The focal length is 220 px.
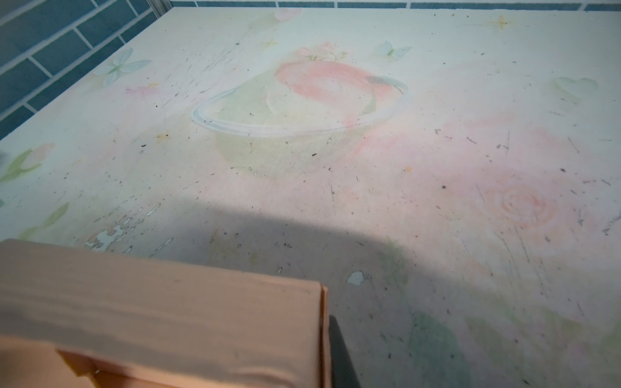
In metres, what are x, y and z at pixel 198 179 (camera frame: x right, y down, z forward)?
(-0.129, -0.024, 0.240)

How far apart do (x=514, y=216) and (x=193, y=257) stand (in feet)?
0.879

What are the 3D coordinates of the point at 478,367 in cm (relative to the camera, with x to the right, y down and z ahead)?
(9.8, 9.3, 13.2)

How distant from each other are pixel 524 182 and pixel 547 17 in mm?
271

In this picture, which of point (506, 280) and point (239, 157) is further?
point (239, 157)

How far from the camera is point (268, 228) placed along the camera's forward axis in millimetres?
198

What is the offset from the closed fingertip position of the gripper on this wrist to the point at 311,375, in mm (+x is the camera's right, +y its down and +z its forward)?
(0, -4, -31)

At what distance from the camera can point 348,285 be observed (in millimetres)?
165

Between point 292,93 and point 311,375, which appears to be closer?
point 311,375

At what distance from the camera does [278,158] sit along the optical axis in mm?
237

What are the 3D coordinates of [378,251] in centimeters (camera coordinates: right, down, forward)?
(4.9, 3.6, 17.4)

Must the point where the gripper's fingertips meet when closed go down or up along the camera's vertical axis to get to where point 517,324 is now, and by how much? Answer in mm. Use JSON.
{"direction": "down", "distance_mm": 22}

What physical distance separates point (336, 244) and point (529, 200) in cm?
15.9

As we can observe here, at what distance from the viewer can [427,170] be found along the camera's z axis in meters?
0.203

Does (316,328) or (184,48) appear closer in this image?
(316,328)

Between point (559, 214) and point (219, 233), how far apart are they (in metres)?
0.279

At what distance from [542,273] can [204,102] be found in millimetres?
395

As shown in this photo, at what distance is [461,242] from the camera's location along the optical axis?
16.8cm

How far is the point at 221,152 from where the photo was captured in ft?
0.837

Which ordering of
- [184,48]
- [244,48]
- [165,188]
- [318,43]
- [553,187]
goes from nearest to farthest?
[553,187] < [165,188] < [318,43] < [244,48] < [184,48]

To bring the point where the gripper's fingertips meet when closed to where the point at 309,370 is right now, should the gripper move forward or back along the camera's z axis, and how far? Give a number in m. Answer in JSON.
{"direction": "back", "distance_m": 0.031}

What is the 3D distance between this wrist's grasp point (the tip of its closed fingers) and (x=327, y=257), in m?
0.084

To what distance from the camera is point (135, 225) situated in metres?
0.222

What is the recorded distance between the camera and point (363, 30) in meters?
0.341

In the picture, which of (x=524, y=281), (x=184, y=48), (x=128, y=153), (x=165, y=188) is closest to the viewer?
(x=524, y=281)

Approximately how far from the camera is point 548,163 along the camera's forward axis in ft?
0.622

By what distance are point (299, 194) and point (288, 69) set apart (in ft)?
0.675
